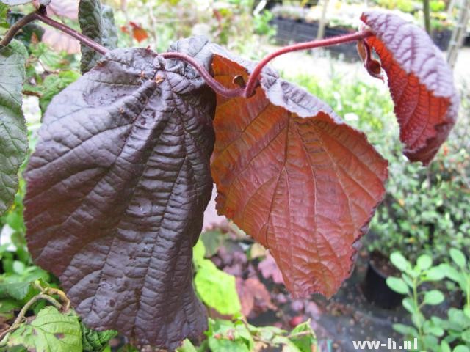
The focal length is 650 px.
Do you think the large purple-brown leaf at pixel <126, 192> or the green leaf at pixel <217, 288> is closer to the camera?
the large purple-brown leaf
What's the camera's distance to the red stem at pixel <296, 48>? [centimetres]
22.5 cm
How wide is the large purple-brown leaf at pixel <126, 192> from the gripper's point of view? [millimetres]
70 mm
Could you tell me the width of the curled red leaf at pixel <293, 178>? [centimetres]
6.5 cm
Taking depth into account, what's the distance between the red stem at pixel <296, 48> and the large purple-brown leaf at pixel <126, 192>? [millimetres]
82 mm
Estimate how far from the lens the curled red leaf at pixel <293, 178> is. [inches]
10.4 in
